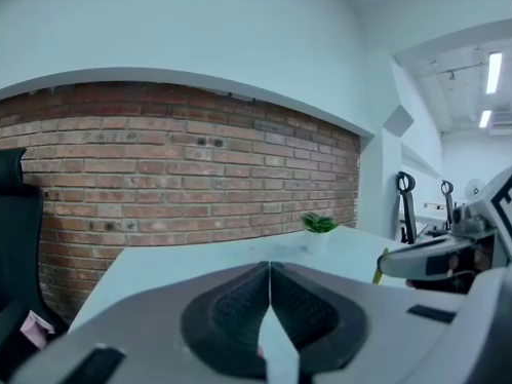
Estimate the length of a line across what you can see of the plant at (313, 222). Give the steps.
True size ≈ 13.5 cm
Endpoints: (302, 219), (335, 228)
Size in the image = √((335 − 302)² + (228 − 219)²) = 34 px
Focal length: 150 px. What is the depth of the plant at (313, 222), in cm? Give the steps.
Distance from the camera = focal length × true size ÷ size in the image = 150 × 13.5 ÷ 34 = 59.6 cm
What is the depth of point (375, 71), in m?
0.901
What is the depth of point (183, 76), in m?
0.451
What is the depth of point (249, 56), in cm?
52.7
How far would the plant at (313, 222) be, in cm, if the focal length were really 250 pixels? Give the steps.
Distance from the camera = focal length × true size ÷ size in the image = 250 × 13.5 ÷ 34 = 99.3 cm
